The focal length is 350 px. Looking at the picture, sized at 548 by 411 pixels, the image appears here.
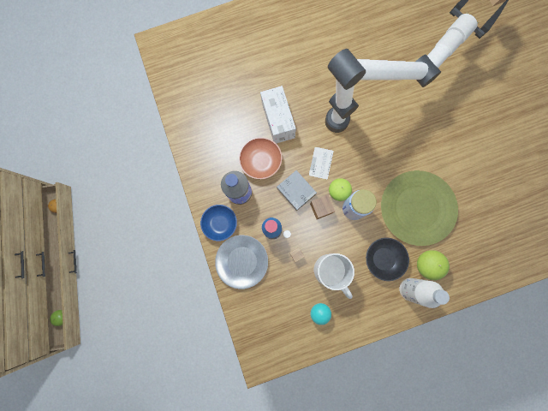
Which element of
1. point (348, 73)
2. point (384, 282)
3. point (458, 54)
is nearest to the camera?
point (348, 73)

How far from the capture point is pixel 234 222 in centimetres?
95.1

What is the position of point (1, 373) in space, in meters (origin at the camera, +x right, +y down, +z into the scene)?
(-1.049, 0.647, 1.331)

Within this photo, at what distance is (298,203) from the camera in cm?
94.2

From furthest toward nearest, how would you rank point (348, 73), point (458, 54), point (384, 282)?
point (458, 54), point (384, 282), point (348, 73)

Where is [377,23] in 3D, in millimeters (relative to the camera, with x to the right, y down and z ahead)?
(312, -551, 1047)

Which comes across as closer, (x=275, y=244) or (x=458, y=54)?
(x=275, y=244)

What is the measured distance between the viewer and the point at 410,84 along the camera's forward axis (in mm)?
1015

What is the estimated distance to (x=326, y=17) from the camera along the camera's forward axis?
1055 mm

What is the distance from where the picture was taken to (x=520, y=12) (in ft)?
3.411

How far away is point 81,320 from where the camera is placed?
174.8 centimetres

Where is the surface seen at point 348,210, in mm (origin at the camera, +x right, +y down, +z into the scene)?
(191, 12, 884)

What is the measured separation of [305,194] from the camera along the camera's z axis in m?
0.945

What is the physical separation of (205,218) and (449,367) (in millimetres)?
1462

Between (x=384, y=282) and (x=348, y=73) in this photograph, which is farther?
(x=384, y=282)

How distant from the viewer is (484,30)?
0.849 m

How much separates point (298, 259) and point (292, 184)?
0.205 meters

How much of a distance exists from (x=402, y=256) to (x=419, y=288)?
13.7 cm

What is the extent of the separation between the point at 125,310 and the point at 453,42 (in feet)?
5.768

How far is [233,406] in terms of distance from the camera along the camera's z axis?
1.667 metres

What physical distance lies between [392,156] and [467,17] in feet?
1.214

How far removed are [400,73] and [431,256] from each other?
1.484 ft
